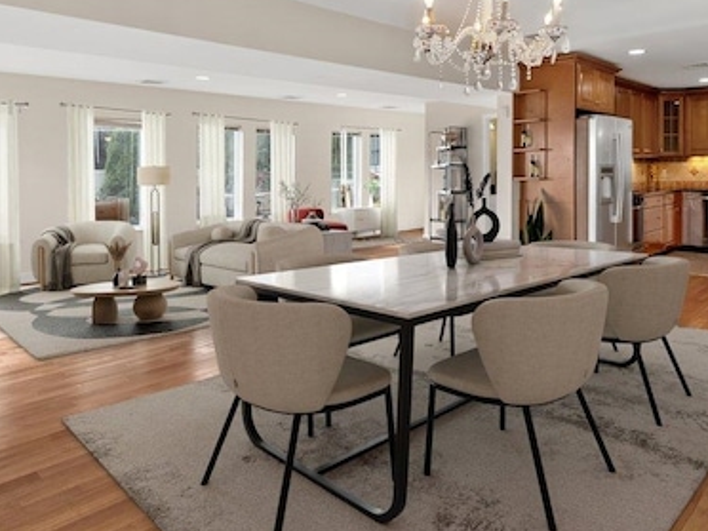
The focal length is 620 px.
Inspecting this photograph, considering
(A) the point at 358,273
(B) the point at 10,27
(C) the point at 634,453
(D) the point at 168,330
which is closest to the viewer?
(C) the point at 634,453

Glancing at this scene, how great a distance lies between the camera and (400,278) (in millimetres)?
2856

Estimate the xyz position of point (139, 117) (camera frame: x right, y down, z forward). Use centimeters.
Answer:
(-291, -207, 901)

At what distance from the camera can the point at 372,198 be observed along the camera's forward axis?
12.1 m

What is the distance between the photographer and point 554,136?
6515 mm

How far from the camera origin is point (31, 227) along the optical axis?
8.28 m

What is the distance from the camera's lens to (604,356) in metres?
3.98

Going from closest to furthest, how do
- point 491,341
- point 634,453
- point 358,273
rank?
point 491,341, point 634,453, point 358,273

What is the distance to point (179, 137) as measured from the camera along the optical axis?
9.34 m

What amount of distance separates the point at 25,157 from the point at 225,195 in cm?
278

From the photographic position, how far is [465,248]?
322 cm

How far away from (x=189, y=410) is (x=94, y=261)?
182 inches

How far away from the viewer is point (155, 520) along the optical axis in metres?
2.36

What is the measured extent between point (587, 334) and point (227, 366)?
1314 mm

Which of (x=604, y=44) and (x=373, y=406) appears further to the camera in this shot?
(x=604, y=44)

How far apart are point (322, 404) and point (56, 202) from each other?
731cm

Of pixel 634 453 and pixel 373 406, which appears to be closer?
pixel 634 453

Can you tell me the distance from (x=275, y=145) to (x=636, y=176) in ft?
19.1

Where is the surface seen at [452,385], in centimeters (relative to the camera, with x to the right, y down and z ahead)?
(38, 46, 233)

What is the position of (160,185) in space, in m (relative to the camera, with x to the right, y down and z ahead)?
(-2.50, -1.06, 8.56)

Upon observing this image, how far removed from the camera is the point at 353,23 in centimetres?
523

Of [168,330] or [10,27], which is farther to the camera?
[168,330]

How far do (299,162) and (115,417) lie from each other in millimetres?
7858
